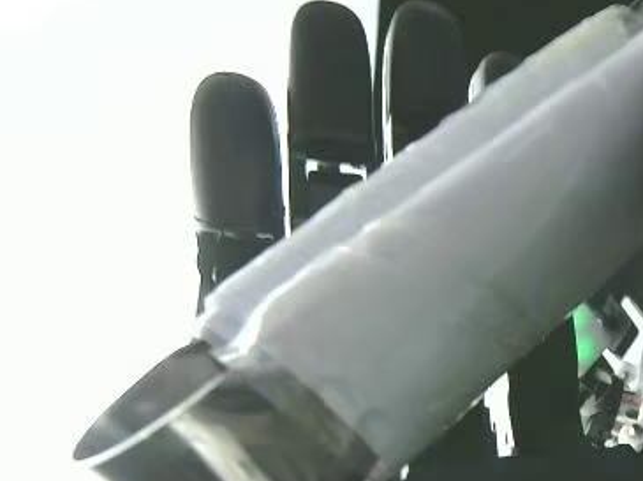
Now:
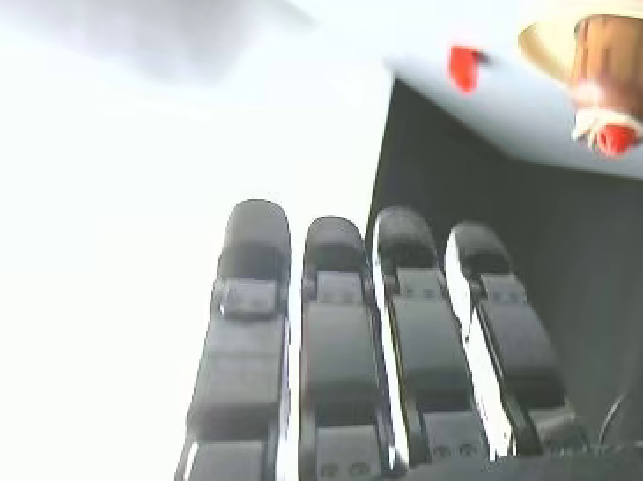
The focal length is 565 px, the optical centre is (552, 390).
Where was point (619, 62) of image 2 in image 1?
out of view
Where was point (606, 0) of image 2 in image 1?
out of view
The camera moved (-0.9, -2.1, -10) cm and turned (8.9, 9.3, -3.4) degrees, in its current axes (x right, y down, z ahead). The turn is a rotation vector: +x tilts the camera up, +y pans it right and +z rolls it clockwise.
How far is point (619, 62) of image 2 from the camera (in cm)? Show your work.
In image 1: out of view, so can't triangulate
Depth ≈ 29.2 cm
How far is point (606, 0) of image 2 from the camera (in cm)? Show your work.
In image 1: out of view, so can't triangulate
Depth ≈ 27.3 cm
